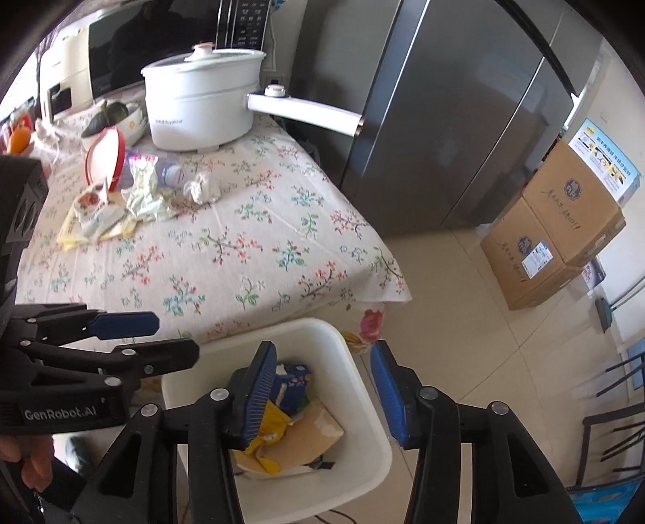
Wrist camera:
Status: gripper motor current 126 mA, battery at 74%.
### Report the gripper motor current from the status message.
126 mA

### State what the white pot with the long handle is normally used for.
cooking food

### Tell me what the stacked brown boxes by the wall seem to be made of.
cardboard

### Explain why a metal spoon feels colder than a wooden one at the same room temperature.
Metal conducts heat away from your hand faster than wood does.

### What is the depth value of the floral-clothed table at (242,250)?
10.7 inches.

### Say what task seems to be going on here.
clearing rubbish off a table

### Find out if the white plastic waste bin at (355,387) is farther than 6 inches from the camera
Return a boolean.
True

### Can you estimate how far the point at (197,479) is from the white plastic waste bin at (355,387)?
9.8 inches.

